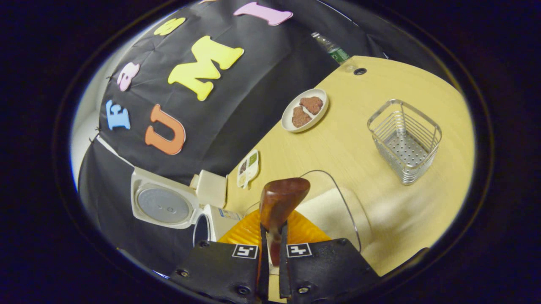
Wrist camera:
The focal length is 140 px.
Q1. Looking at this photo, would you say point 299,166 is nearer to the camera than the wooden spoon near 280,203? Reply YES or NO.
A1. NO

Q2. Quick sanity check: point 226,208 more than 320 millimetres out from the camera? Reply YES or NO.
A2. YES

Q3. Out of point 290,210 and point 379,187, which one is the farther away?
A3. point 379,187

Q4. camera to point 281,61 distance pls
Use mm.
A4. approximately 493 millimetres

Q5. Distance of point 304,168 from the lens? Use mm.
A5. approximately 348 millimetres

